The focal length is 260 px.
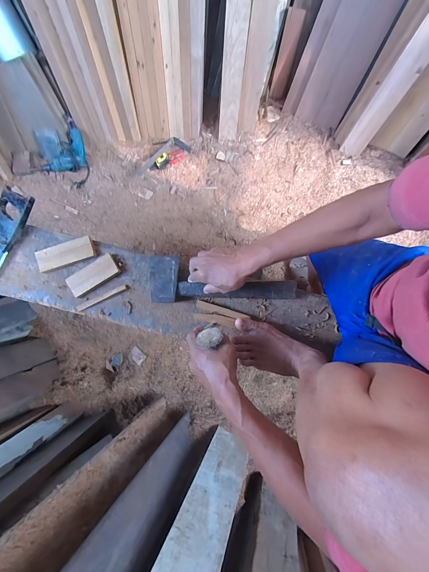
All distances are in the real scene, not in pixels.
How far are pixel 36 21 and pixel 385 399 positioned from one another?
58.55 inches

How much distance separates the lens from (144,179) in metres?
1.306

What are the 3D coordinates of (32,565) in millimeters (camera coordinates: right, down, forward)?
(-334, 513, 479)

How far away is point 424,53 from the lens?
94.5 centimetres

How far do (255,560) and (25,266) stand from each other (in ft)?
2.862

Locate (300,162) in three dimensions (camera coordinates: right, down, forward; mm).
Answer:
(428, -614, 1295)

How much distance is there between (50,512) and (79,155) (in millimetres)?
1340

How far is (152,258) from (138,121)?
39.93 inches

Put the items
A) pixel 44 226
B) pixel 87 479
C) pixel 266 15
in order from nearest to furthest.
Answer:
pixel 87 479
pixel 266 15
pixel 44 226

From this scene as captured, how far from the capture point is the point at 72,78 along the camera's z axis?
1.083m

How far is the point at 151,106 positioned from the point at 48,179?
613 millimetres

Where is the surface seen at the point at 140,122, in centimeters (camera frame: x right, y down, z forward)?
(-36.0, -79.8, 127.5)

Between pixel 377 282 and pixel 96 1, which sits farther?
pixel 96 1

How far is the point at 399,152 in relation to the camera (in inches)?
52.18

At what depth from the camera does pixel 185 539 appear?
21.90 inches

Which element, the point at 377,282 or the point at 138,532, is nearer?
the point at 377,282

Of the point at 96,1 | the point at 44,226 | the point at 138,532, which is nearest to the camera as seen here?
the point at 138,532

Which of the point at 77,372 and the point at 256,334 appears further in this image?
the point at 77,372

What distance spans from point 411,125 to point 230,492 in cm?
164.5

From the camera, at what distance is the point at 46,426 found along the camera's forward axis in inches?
33.06

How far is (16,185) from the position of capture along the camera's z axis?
4.142 feet

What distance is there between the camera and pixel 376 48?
3.927 feet

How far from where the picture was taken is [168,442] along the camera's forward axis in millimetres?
780
